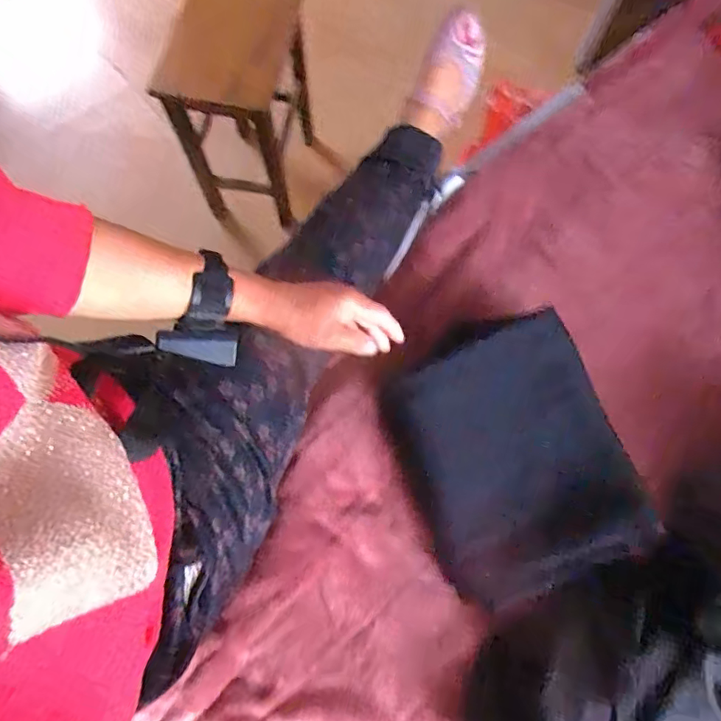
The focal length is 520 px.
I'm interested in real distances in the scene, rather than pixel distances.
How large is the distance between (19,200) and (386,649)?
0.54m

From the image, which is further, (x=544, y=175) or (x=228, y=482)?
(x=544, y=175)

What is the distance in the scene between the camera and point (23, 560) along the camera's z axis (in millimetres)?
241

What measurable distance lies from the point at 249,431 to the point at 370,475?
0.561 ft

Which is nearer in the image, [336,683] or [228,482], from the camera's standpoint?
[228,482]

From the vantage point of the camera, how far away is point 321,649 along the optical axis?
1.851ft

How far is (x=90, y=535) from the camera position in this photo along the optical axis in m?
0.29

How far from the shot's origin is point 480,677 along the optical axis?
54.2cm

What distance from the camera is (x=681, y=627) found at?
0.53 m

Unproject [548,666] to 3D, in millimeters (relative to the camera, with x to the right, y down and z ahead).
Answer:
(192, 312, 532)

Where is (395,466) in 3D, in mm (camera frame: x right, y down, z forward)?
(41, 125, 616)

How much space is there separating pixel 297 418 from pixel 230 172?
114.2cm

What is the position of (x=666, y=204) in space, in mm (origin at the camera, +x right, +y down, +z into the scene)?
(440, -224, 749)

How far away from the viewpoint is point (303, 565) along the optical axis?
576 mm

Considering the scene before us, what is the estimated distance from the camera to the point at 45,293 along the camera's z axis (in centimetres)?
38.0

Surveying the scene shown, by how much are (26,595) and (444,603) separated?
1.463 ft

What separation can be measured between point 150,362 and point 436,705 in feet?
1.48

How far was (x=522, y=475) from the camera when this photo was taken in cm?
60.0

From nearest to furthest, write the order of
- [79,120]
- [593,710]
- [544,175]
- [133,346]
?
1. [133,346]
2. [593,710]
3. [544,175]
4. [79,120]

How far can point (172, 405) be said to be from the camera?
46.4 cm

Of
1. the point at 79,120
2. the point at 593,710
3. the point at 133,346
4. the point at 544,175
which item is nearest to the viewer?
the point at 133,346

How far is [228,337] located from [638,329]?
1.739ft
